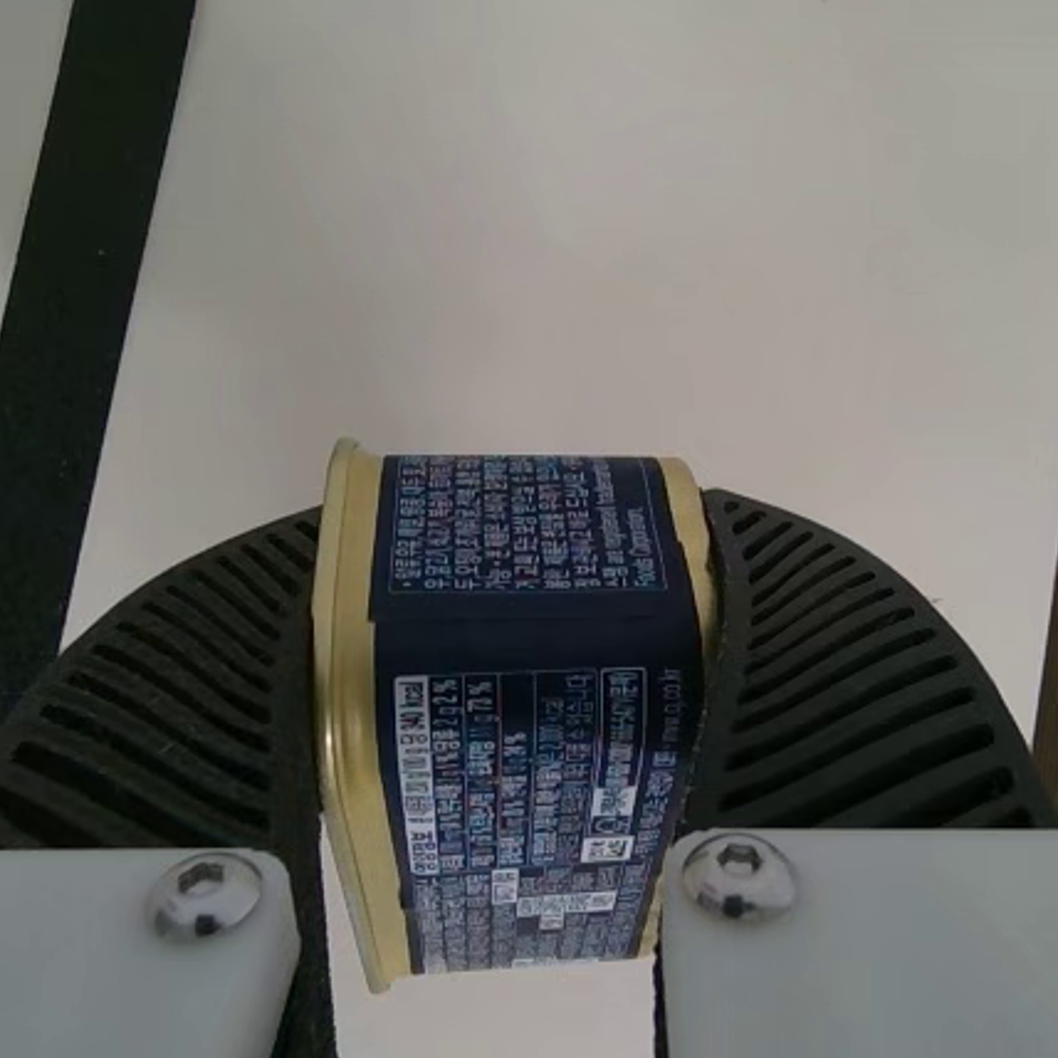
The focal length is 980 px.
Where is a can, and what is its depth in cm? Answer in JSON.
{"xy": [532, 723], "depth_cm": 10.3}
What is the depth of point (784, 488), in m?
0.29
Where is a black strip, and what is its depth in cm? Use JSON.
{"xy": [85, 258], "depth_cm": 21.9}
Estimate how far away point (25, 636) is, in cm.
21.5
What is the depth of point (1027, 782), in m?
0.08
